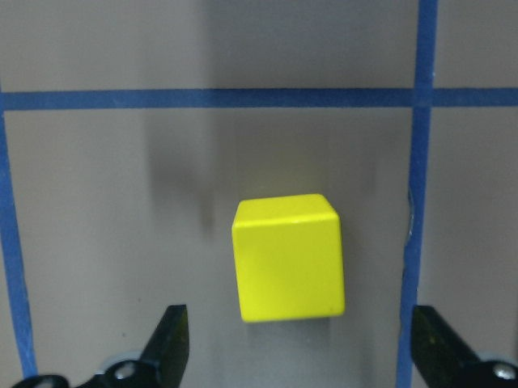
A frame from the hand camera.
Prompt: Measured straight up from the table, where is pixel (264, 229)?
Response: Its height is 5.1 centimeters.

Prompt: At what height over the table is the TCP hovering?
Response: The tips are 6.8 centimeters up.

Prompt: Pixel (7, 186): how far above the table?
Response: It's 0.0 centimeters up.

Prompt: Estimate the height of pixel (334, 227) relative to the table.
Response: Its height is 5.2 centimeters.

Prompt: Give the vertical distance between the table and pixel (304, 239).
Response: It's 5.1 centimeters up.

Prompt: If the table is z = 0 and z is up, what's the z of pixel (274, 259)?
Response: It's 5.1 centimeters up.

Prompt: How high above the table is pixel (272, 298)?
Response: Its height is 5.1 centimeters.

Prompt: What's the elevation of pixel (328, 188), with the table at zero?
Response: It's 0.0 centimeters up.

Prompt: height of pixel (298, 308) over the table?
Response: It's 5.1 centimeters up.

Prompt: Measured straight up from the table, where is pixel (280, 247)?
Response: It's 5.1 centimeters up.

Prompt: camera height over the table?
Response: It's 21.4 centimeters up.

